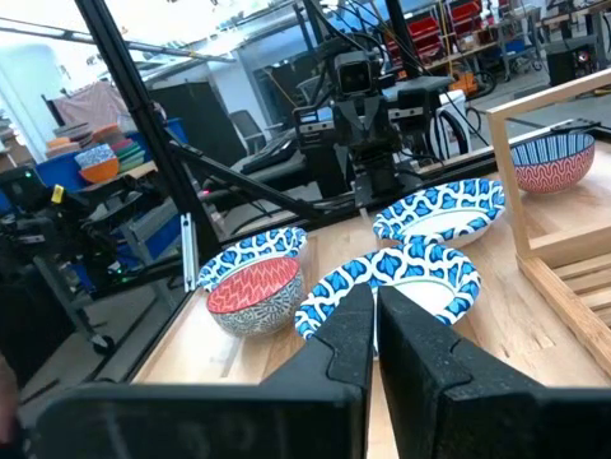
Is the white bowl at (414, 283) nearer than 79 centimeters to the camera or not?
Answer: yes
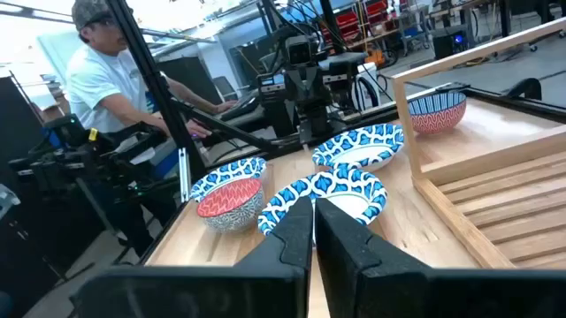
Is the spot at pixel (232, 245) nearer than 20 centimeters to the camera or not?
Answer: no
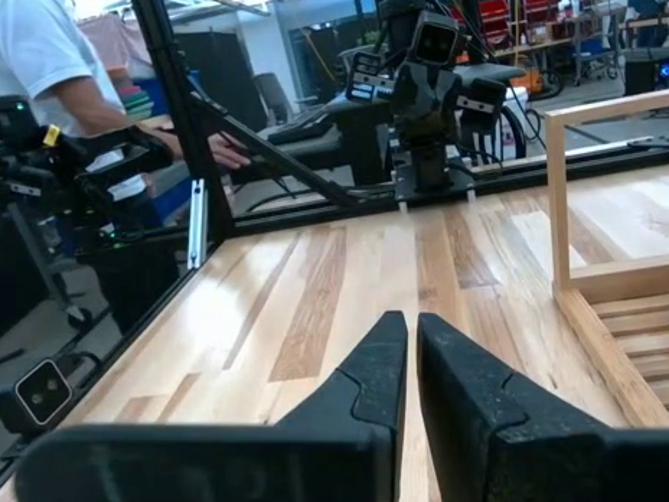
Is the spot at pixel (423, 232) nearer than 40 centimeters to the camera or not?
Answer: no
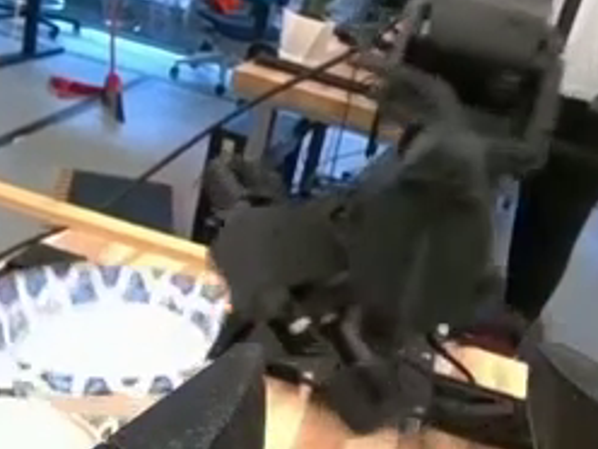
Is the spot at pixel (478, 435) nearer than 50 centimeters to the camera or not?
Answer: no
